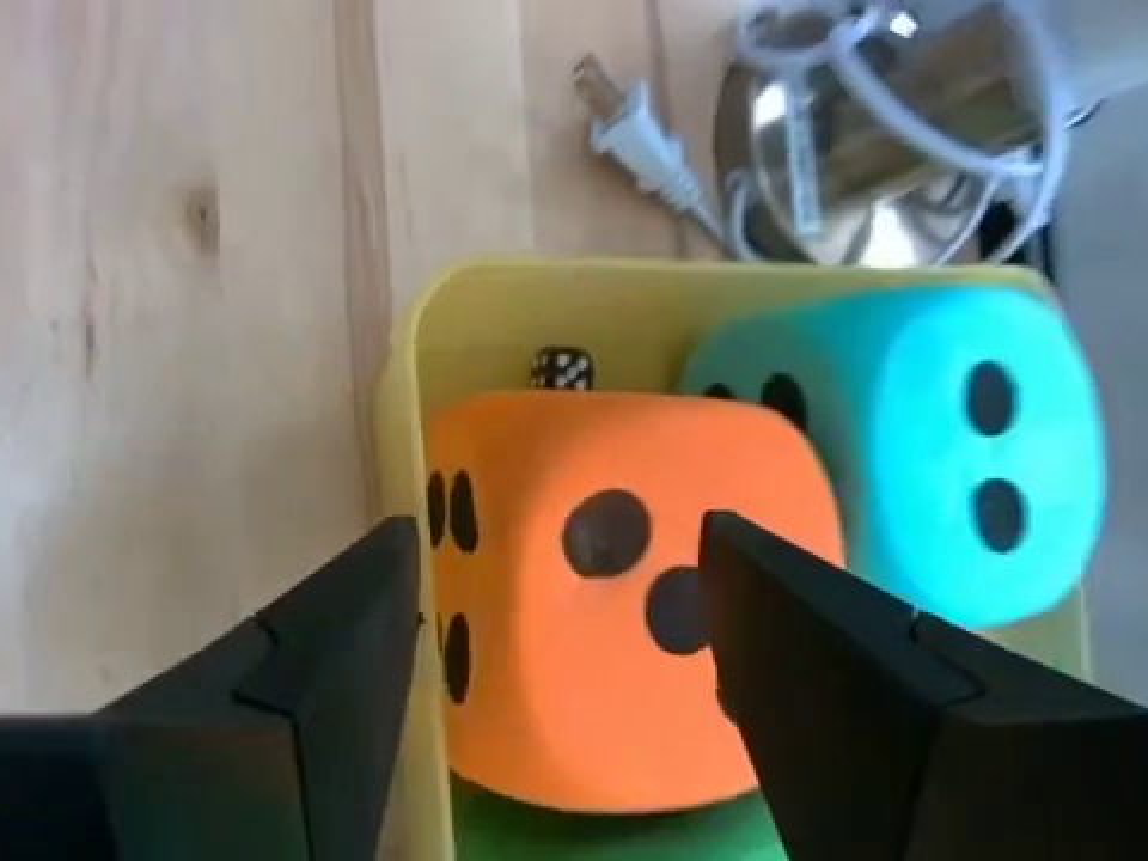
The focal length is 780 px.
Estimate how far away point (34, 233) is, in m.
0.186
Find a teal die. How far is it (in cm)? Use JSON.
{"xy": [914, 455], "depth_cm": 17.3}
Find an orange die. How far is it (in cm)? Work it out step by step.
Position in the image: (603, 601)
Edges: (633, 392), (644, 811)
Apparent span = √((644 - 633)² + (811 - 392)²) = 419 px
True span ≈ 7.9 cm
Depth = focal length × true span / apparent span = 780 × 7.9 / 419 = 14.7 cm
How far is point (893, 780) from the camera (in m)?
0.064
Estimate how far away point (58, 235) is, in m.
0.188
